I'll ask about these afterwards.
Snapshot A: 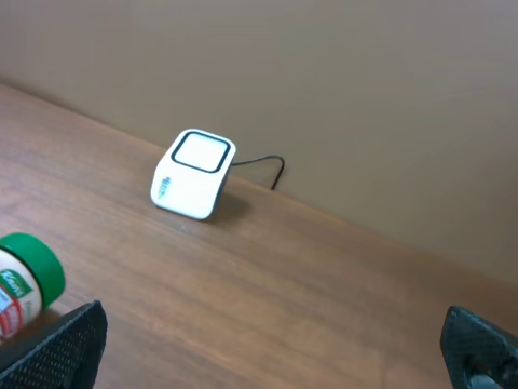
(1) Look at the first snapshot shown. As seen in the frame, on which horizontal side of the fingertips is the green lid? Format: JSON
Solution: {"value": "left"}
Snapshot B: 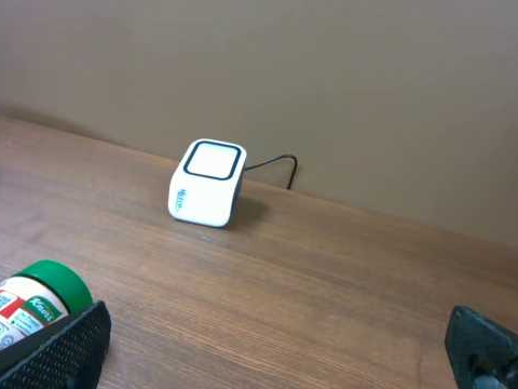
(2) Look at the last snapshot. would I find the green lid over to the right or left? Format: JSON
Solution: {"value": "left"}
